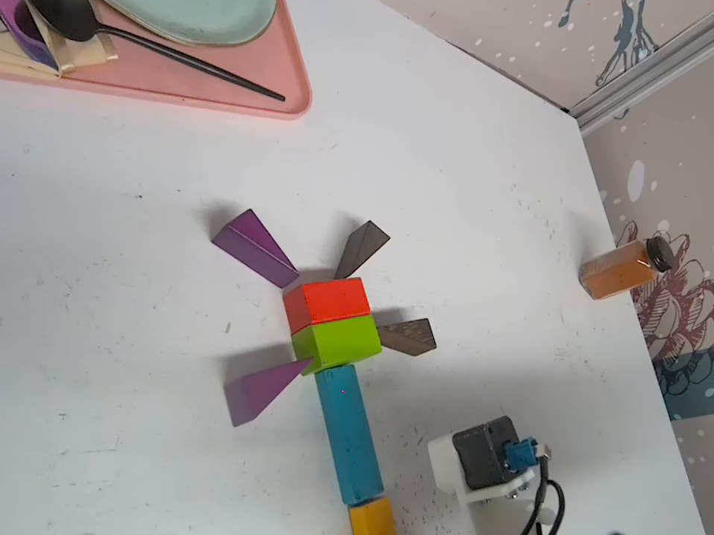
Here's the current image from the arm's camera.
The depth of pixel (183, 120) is 39 cm.
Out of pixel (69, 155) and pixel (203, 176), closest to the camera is pixel (69, 155).
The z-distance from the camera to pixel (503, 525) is 28 cm.
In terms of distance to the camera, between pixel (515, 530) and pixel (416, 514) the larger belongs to pixel (416, 514).
